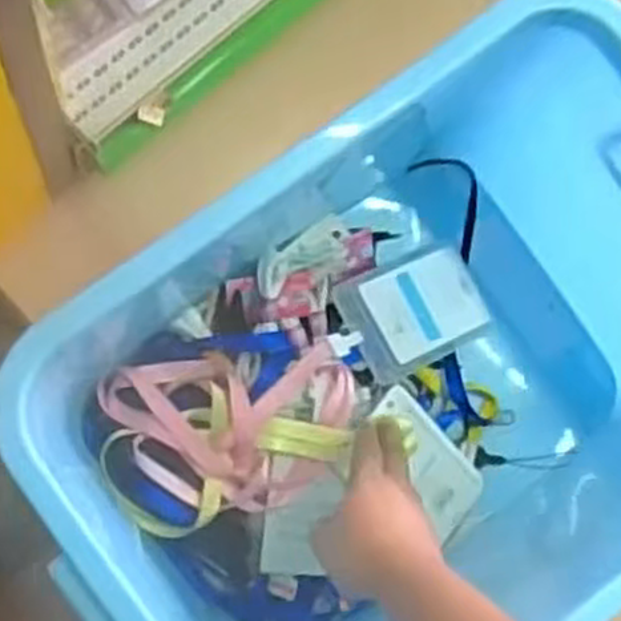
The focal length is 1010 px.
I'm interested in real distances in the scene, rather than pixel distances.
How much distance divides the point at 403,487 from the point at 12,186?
2.095ft

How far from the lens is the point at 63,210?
1.276 meters

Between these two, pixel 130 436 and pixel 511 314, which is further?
pixel 511 314

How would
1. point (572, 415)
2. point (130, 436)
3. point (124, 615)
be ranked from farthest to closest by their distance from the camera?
point (572, 415), point (130, 436), point (124, 615)

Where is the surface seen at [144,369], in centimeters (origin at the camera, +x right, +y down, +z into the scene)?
(-12.9, 4.6, 77.4)

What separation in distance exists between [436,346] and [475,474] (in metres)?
0.112

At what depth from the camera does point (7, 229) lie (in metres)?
1.154

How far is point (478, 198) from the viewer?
0.895 m

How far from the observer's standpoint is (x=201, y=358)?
78.2 cm

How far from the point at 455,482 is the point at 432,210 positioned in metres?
0.234

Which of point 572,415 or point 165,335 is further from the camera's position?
point 572,415

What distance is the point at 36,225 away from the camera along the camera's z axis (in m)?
1.219

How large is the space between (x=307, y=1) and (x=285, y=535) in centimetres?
74.8

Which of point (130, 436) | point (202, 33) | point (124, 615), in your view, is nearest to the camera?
point (124, 615)

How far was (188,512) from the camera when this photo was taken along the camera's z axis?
0.761m

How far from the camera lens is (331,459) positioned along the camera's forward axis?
79.4cm

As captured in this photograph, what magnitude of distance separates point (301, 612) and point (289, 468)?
12.9cm

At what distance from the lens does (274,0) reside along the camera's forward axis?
125.0cm

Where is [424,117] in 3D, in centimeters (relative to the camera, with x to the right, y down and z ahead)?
(9.5, -16.1, 87.8)

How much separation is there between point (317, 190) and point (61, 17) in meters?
0.483

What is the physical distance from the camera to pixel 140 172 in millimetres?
1313

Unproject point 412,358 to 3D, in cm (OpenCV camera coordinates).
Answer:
(8.3, 4.0, 83.2)
